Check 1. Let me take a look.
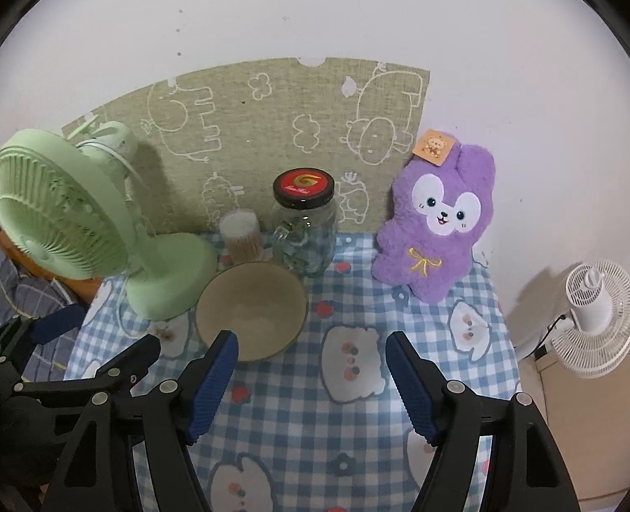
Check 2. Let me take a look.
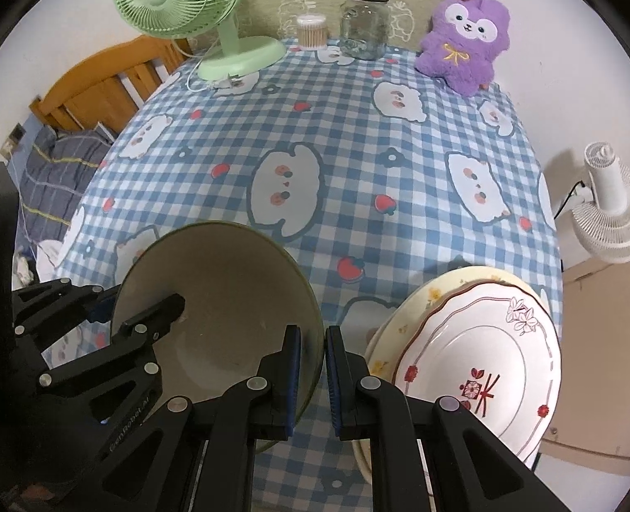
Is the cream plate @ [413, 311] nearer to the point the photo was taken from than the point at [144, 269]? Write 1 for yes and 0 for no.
0
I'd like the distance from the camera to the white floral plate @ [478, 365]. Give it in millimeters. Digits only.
165
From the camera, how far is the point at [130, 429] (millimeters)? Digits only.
60
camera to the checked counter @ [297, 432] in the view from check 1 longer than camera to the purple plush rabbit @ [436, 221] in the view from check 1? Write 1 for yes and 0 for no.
0
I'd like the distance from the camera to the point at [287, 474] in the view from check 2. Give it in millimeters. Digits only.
163
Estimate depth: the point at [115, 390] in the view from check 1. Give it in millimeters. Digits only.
75
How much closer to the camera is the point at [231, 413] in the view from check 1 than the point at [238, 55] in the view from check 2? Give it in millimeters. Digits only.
102
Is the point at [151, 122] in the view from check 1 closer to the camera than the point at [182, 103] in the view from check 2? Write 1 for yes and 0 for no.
1
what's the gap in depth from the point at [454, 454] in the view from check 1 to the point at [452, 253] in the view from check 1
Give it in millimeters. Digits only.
239
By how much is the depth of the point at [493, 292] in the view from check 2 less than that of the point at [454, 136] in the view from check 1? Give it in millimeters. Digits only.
118
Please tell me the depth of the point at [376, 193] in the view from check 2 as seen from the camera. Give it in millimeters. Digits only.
251
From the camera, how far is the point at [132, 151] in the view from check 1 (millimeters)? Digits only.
245
